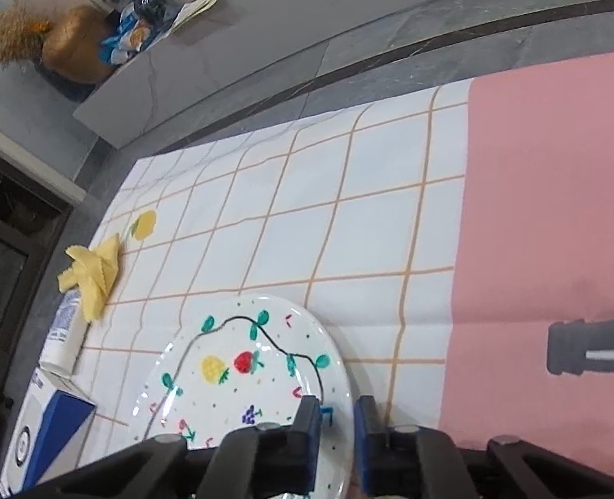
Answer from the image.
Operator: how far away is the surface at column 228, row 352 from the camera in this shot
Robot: About 21.7 cm.
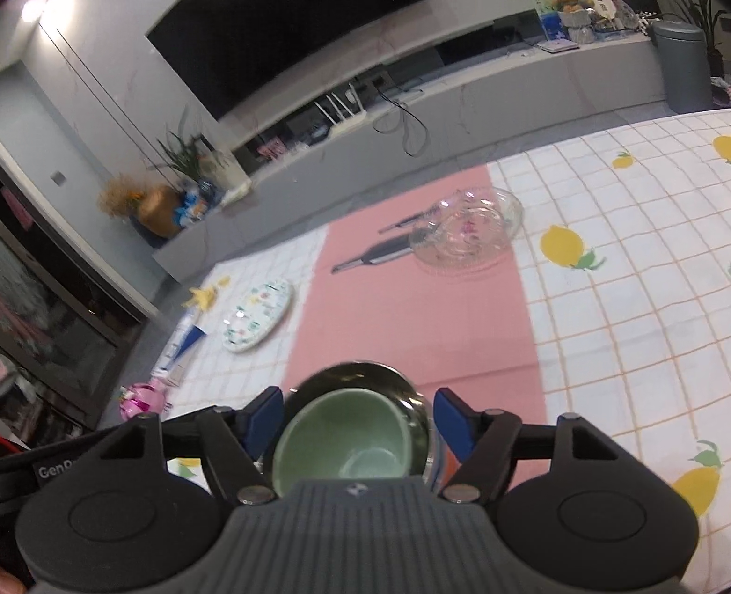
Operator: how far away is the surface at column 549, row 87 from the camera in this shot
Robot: About 108.3 cm.
